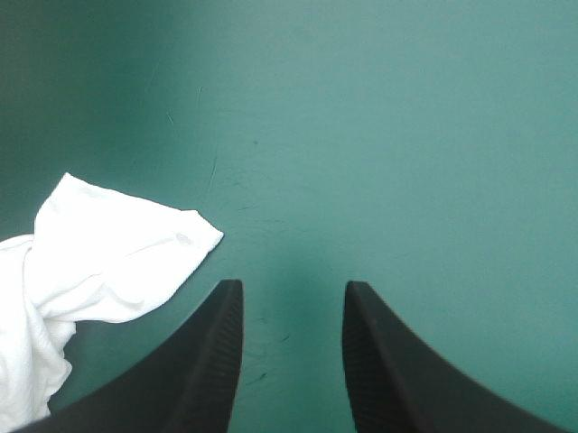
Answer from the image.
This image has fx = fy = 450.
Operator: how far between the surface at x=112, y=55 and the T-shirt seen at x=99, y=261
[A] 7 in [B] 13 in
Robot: A
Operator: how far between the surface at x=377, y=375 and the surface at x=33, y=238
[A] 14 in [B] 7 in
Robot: A
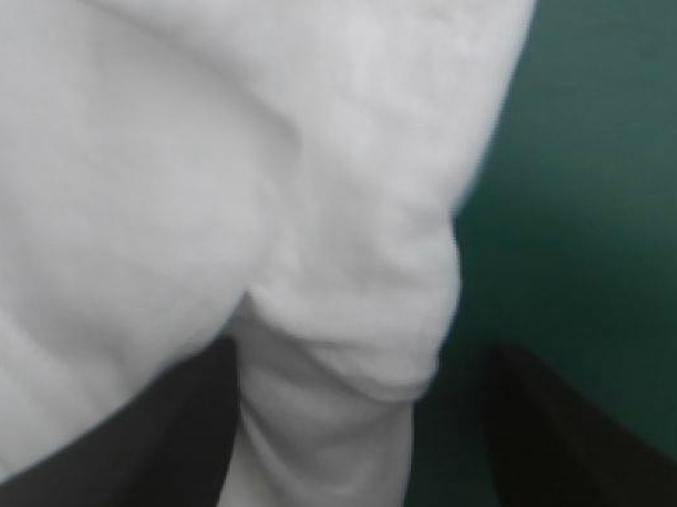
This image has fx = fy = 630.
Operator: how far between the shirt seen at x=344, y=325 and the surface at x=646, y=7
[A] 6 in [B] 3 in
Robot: B
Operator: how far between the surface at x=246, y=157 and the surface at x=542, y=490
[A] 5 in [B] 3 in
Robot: B
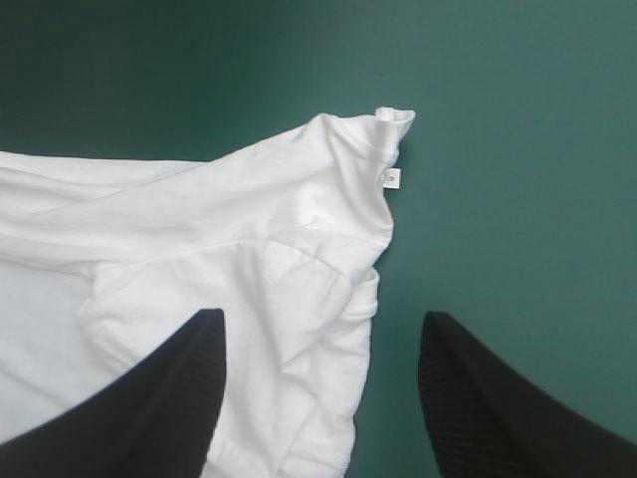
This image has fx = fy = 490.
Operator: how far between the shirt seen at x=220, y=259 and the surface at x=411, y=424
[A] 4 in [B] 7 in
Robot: B
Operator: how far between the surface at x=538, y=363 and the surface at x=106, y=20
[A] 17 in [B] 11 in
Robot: A
